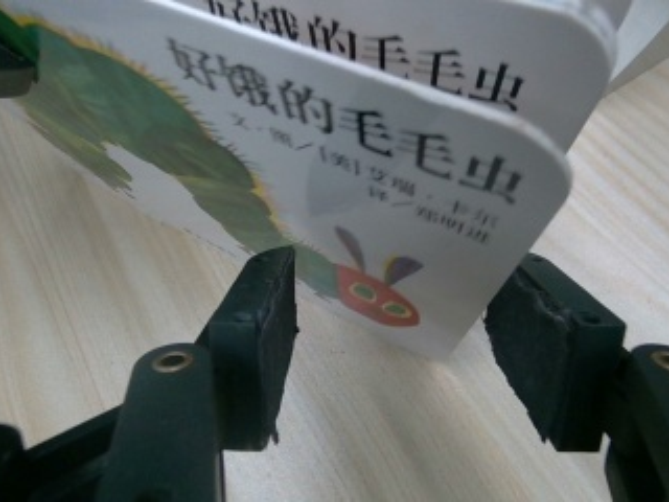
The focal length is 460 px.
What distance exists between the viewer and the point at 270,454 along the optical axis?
0.513 ft

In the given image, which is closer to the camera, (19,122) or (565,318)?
(565,318)

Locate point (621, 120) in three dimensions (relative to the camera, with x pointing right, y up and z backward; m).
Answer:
(0.123, 0.056, -0.189)

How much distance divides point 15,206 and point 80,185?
0.097ft

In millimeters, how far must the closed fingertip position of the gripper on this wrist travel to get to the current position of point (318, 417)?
72

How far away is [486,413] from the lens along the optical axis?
0.153 meters

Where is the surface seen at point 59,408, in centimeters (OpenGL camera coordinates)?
(-10.1, -5.8, -17.0)

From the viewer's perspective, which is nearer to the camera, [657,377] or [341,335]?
[657,377]

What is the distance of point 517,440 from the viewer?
0.149 metres

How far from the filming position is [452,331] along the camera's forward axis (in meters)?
0.114

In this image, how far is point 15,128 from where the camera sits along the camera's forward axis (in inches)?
8.72

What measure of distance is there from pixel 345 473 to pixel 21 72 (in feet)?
0.474

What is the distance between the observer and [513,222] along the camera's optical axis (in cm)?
6.3

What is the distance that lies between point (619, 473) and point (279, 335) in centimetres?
5.9

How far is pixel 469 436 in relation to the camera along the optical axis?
0.151m

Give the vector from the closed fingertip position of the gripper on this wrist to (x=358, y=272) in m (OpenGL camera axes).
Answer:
(-0.007, 0.001, -0.003)

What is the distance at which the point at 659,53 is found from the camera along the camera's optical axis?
0.186 meters

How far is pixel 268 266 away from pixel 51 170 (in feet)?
0.555

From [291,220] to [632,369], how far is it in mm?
69

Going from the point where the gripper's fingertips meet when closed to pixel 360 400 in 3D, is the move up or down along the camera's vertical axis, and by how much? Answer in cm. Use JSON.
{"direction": "down", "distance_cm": 4.6}

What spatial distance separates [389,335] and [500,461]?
0.055 meters

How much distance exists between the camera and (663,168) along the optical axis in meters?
0.179

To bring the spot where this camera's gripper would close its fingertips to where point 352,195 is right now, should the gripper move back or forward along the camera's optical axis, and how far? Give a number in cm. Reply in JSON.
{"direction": "back", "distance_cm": 3.2}

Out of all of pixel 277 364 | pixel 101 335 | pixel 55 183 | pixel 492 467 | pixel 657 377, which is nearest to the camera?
pixel 657 377

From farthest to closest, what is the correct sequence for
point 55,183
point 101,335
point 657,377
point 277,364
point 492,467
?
point 55,183 → point 101,335 → point 492,467 → point 277,364 → point 657,377

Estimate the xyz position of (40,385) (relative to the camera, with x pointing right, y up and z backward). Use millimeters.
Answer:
(-110, -51, -174)

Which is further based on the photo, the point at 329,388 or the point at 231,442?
the point at 329,388
